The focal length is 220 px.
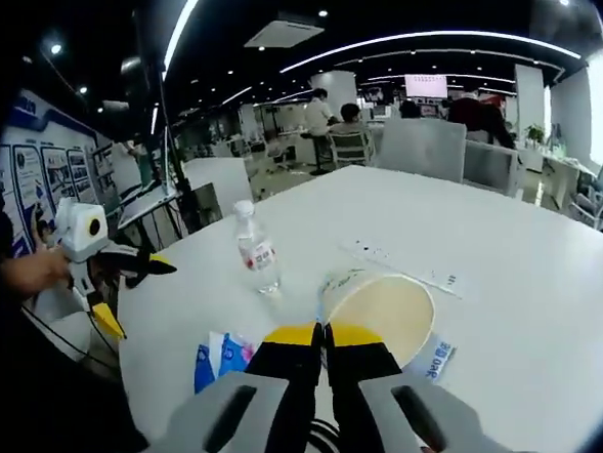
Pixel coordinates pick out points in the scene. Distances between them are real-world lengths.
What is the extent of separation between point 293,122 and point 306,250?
17.887 feet

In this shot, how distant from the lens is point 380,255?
448 mm

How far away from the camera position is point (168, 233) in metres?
1.733

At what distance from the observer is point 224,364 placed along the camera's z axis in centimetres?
23.8

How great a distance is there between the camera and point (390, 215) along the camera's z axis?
594 millimetres

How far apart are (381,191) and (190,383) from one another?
0.807 metres

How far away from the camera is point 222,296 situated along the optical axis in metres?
0.417

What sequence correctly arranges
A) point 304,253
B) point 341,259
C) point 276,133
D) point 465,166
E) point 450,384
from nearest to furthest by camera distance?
point 450,384 → point 341,259 → point 304,253 → point 465,166 → point 276,133

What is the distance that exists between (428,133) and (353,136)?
1803mm

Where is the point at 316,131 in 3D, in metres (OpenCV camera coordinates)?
(0.249, -1.655, 3.536)

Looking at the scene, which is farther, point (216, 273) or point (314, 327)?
point (216, 273)

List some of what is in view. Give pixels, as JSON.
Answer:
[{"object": "white table", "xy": [505, 283]}]

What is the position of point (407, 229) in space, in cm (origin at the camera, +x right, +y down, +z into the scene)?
(27.6, 0.7, 51.7)

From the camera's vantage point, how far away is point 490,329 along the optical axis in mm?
217

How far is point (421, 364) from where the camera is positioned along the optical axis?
0.213 meters

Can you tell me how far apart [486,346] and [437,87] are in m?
3.355

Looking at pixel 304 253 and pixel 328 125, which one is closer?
pixel 304 253

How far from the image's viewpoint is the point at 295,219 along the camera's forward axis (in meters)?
0.669
